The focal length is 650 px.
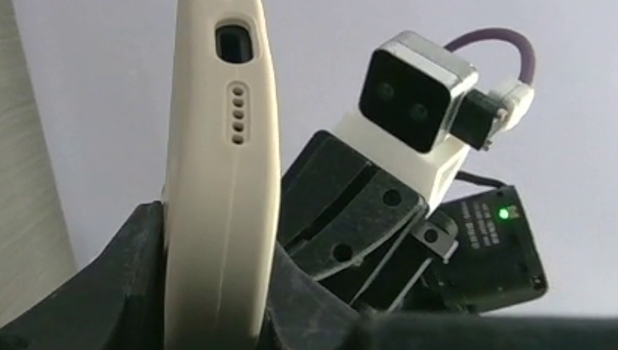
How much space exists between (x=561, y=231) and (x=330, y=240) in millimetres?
710

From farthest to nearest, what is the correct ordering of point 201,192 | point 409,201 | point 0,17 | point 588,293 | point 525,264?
point 588,293, point 0,17, point 525,264, point 409,201, point 201,192

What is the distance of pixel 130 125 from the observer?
86.6 centimetres

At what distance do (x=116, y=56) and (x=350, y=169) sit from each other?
0.637 meters

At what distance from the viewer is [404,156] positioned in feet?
1.003

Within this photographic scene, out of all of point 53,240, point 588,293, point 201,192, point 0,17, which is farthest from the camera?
point 588,293

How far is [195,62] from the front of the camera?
0.096 m

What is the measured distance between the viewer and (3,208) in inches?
27.99

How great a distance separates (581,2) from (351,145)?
2.082 ft

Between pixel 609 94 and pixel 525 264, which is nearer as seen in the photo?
pixel 525 264

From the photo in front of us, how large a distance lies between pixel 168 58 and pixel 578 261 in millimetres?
600

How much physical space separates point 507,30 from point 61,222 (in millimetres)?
626

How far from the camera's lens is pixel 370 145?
0.307 m

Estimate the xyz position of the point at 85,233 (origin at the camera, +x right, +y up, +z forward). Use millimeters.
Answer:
(-320, -84, 898)

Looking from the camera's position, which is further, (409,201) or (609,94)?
(609,94)

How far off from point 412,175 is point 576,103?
633 millimetres

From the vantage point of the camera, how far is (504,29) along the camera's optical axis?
827 millimetres

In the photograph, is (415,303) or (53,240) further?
(53,240)

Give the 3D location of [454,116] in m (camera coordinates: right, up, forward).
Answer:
(0.063, 0.026, 0.300)

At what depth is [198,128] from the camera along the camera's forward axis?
8.8cm

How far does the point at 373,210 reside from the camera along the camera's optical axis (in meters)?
0.277

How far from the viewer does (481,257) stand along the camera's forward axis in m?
0.349

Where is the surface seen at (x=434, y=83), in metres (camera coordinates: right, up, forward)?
(0.052, 0.039, 0.286)
